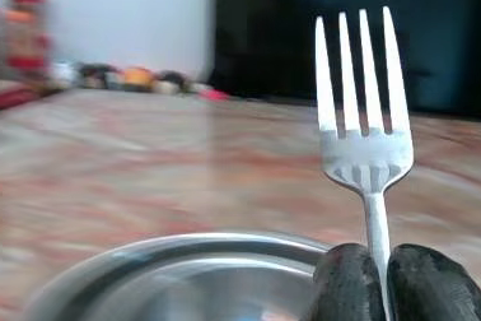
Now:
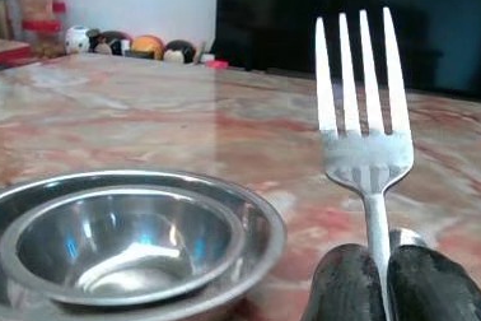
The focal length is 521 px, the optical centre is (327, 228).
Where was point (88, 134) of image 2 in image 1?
[113, 182]
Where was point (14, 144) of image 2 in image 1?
[36, 200]
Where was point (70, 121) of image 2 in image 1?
[89, 168]
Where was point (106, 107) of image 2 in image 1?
[122, 150]
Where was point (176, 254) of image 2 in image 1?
out of view
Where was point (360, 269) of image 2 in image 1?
on the gripper
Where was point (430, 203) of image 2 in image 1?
out of view
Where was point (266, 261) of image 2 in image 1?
out of view
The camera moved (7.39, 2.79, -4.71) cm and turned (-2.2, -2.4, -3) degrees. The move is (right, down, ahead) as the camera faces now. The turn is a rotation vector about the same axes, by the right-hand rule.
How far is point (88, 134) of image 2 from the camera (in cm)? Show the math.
In image 1: (113, 182)
Lens distortion: small
Without the rotation = (113, 182) rotated by (2.2, 2.4, 3) degrees = (140, 152)
Disparity in x = 140 - 88 = 52 px
Pixels from centre = 140 - 327 = -187 px
Depth = (focal length * move right - pixels from centre * move ahead) / disparity = (521 * 7.39 - (-187) * (-4.71)) / 52 = (3850.19 - 880.77) / 52 = 2969.42 / 52 = 57.1 cm
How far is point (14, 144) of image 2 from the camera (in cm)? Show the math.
In image 1: (36, 200)
Lens distortion: small
Without the rotation = (36, 200) rotated by (2.2, 2.4, 3) degrees = (65, 166)
Disparity in x = 65 - 14 = 51 px
Pixels from centre = 65 - 327 = -262 px
Depth = (focal length * move right - pixels from centre * move ahead) / disparity = (521 * 7.39 - (-262) * (-4.71)) / 51 = (3850.19 - 1234.02) / 51 = 2616.17 / 51 = 51.3 cm
